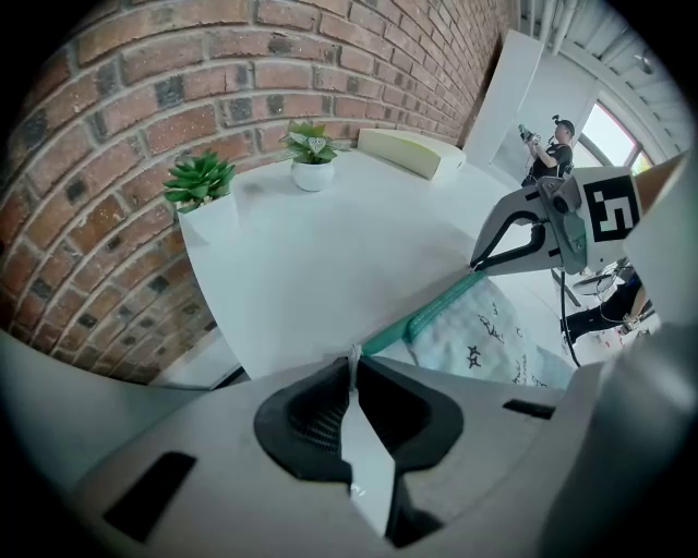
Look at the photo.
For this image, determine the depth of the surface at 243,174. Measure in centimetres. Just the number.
24.3
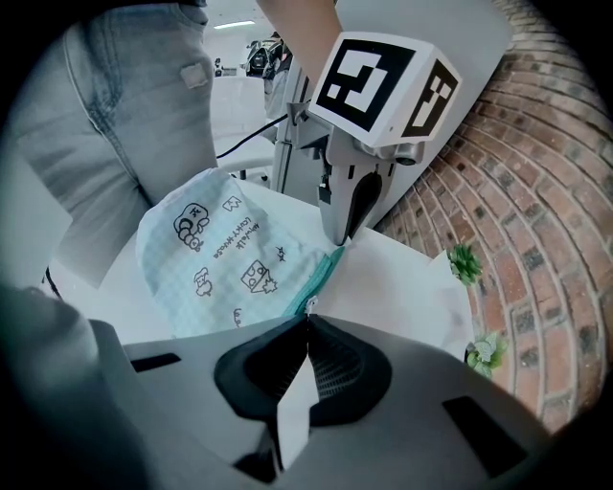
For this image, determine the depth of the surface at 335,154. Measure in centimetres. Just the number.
9.1
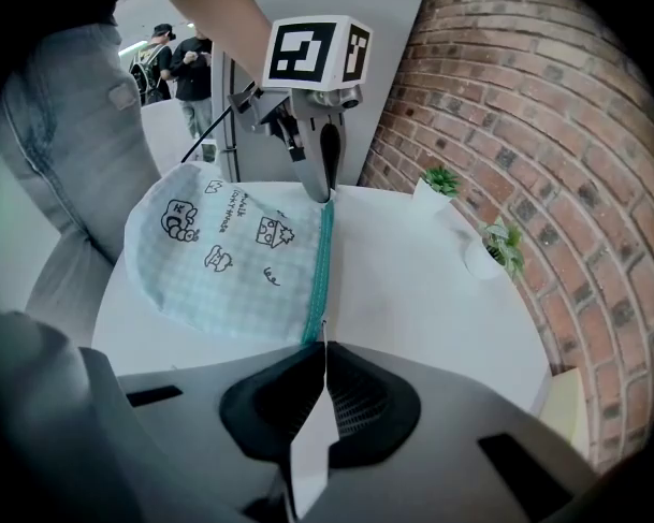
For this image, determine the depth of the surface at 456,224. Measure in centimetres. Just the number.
27.8
